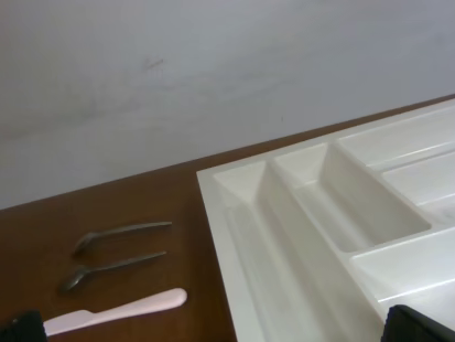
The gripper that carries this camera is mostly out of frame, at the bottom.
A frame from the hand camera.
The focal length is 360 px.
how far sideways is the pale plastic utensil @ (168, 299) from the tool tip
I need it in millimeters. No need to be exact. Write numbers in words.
forty-seven millimetres to the left

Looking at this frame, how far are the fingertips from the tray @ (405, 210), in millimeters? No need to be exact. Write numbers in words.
two hundred sixty-nine millimetres

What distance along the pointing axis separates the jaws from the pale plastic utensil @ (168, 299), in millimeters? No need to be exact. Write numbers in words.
one hundred ninety-five millimetres

